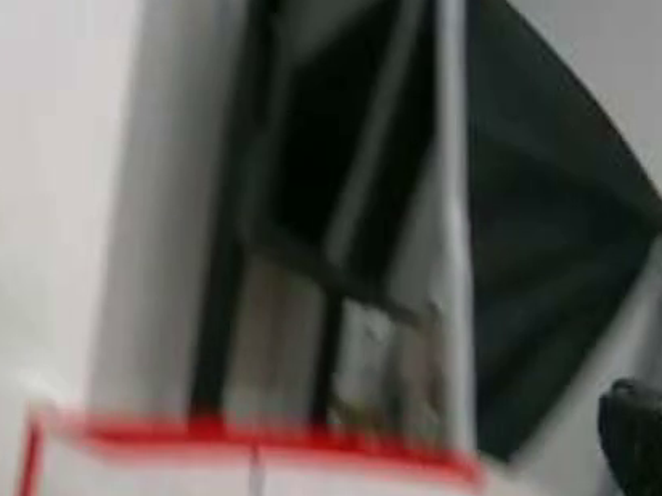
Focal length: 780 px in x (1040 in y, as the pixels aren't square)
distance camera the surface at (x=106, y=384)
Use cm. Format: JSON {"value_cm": 85.9}
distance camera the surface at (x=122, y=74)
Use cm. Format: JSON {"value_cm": 91.9}
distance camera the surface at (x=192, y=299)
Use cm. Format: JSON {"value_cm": 102.5}
